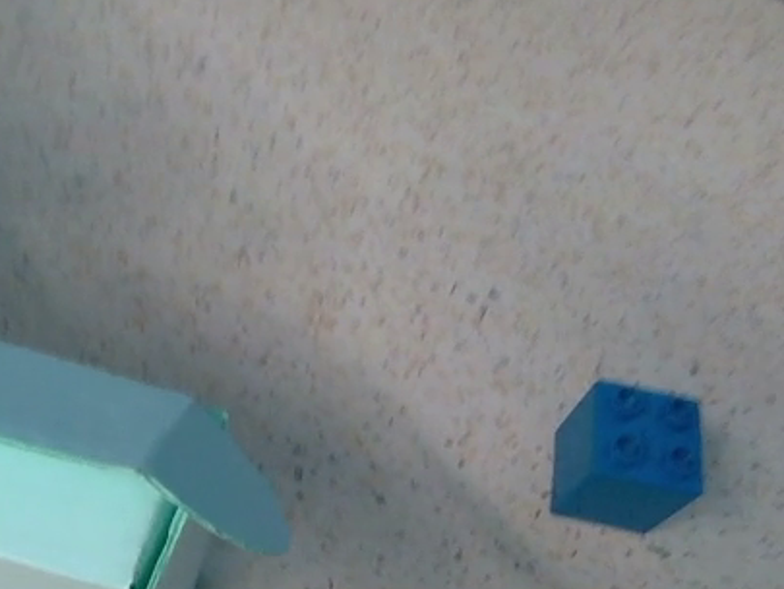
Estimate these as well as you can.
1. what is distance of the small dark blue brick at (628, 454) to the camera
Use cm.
Around 21.8 centimetres.
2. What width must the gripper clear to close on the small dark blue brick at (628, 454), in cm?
It's about 4.9 centimetres across.
